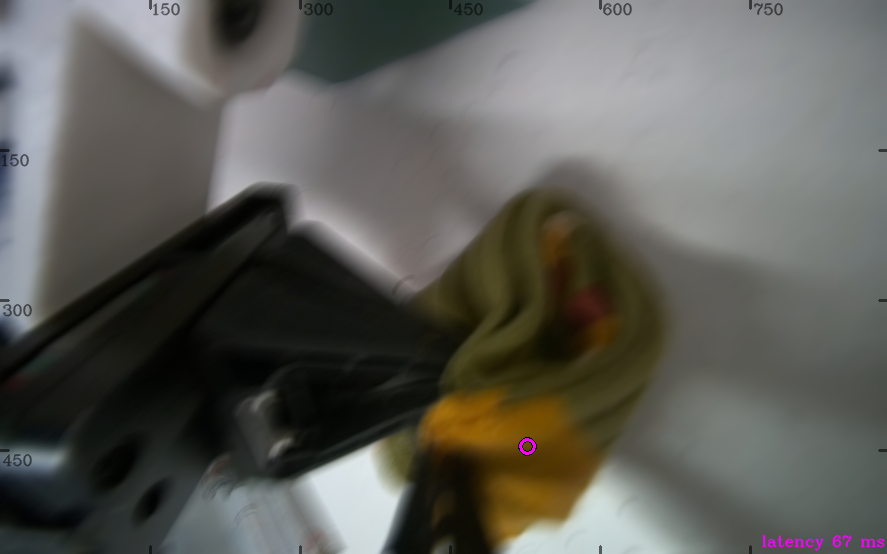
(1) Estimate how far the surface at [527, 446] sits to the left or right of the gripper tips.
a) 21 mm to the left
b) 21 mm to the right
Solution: b
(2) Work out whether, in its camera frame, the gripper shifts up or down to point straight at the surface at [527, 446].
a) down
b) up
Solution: b
